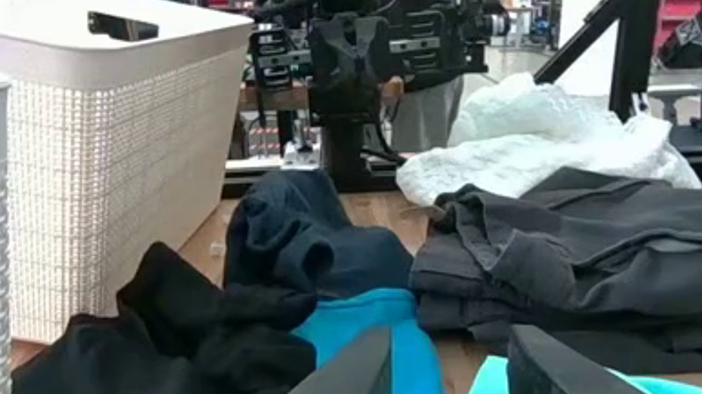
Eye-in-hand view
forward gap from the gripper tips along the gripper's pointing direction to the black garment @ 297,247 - 0.33 m
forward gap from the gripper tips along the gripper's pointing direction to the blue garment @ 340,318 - 0.30 m
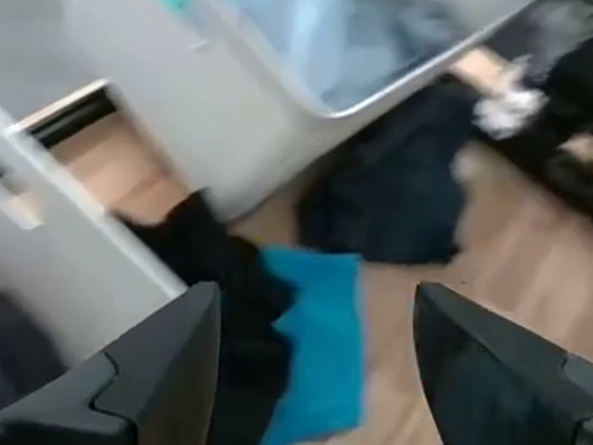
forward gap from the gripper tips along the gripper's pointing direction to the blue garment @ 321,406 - 0.26 m
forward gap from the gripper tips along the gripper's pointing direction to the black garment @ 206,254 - 0.31 m
